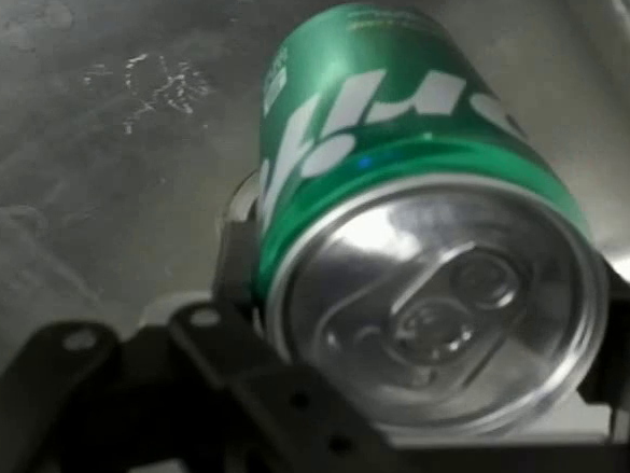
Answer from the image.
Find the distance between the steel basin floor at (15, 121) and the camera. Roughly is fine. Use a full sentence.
In this image, the depth of the steel basin floor at (15, 121) is roughly 39 cm.
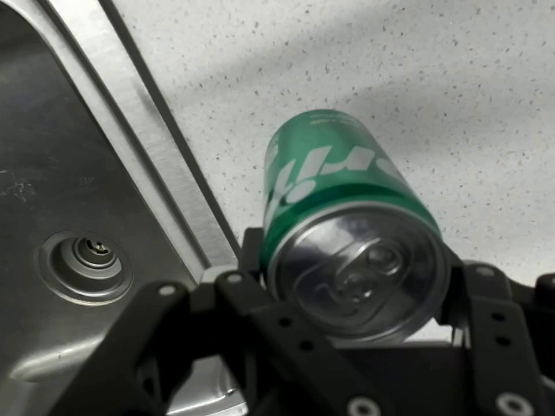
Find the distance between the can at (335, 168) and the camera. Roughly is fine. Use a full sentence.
In this image, the depth of the can at (335, 168) is roughly 15 cm.
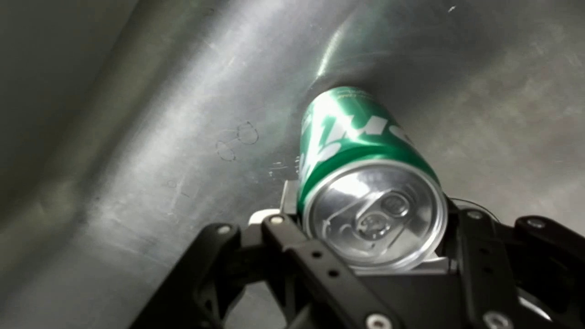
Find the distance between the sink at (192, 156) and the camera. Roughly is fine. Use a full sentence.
In this image, the depth of the sink at (192, 156) is roughly 25 cm.
